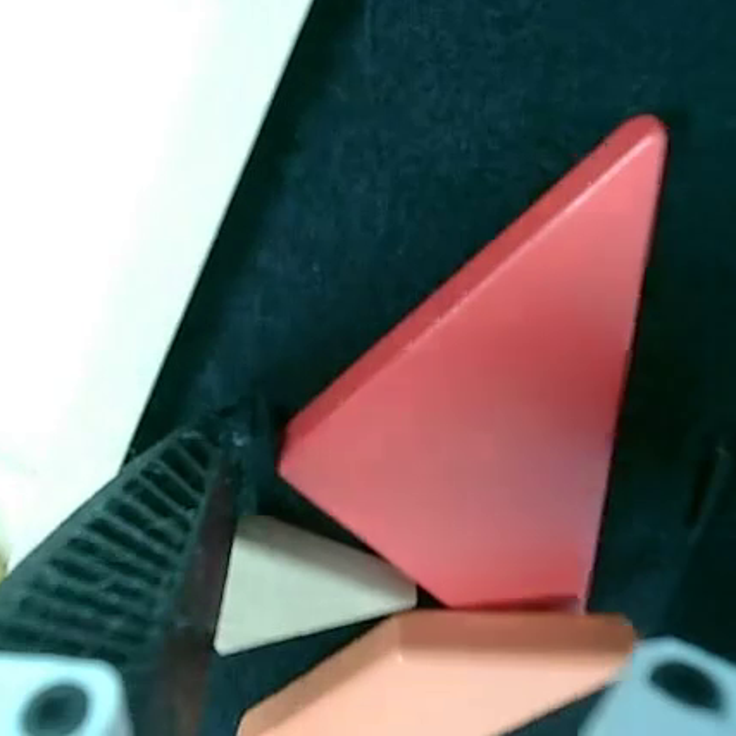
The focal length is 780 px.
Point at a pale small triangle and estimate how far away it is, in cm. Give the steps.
Position in the image: (295, 585)
Edges: (292, 526), (318, 631)
Size in the image = sqrt((318 - 292)^2 + (631 - 526)^2) = 108 px
Real size: about 1.8 cm
Depth = focal length * real size / size in the image = 780 * 1.8 / 108 = 13.0 cm
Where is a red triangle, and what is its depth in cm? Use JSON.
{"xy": [504, 409], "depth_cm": 11.2}
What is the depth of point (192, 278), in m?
0.109
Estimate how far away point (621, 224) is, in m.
0.100
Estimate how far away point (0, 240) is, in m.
0.109
